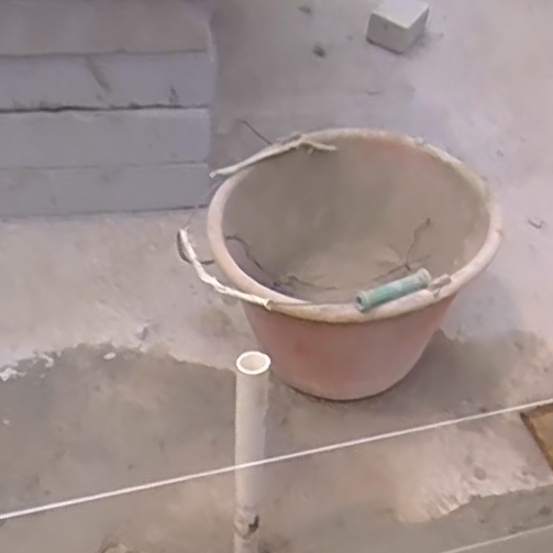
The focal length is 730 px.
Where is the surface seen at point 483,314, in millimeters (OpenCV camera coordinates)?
(268, 50, 935)

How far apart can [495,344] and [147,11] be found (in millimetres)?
561

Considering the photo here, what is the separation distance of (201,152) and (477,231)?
377mm

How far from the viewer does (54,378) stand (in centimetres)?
82.3

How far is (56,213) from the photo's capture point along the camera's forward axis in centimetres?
99.3

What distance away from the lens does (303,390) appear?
818 mm

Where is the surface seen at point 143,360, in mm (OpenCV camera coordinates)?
(-156, 99, 856)

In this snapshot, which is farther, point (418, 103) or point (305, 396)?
point (418, 103)

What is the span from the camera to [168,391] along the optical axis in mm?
826

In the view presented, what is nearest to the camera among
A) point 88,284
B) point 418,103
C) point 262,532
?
point 262,532

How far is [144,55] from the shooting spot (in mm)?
851

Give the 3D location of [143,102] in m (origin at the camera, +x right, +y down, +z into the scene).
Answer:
(-0.159, -0.207, 0.896)

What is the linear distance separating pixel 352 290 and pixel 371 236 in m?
0.071

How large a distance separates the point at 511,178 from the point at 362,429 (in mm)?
534

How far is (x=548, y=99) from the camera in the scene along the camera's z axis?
124.5 centimetres

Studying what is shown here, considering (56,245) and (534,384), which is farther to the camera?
(56,245)

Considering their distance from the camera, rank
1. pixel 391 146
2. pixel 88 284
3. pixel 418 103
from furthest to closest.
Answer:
pixel 418 103
pixel 88 284
pixel 391 146

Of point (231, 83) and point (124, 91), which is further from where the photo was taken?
point (231, 83)

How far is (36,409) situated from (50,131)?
1.115ft

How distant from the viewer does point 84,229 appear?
0.991 m

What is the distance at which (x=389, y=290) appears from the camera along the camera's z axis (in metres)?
0.654

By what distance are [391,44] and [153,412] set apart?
844 millimetres

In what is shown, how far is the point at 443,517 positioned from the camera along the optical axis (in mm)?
740
